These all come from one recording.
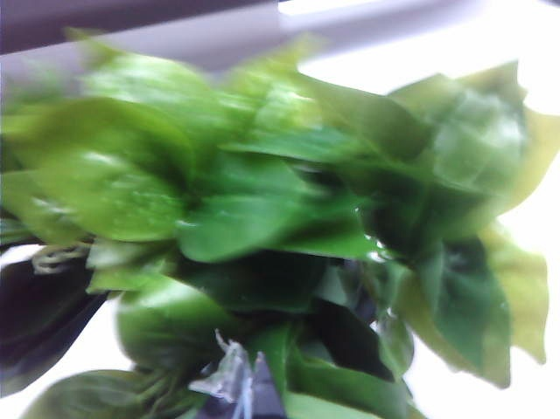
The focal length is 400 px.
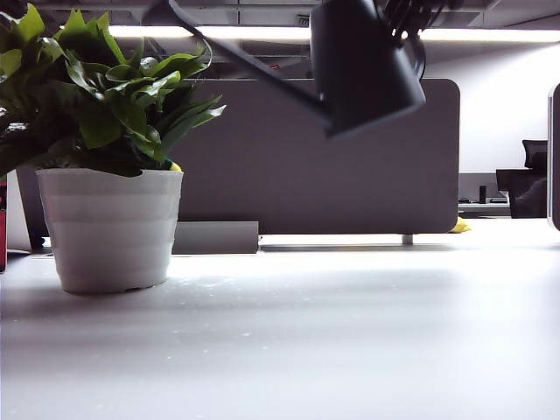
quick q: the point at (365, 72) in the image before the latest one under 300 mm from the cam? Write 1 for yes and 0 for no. 0
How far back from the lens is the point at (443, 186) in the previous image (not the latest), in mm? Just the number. 154
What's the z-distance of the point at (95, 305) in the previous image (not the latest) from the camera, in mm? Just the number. 198
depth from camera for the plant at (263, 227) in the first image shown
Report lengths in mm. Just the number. 120
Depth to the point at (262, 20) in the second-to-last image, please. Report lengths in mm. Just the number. 512
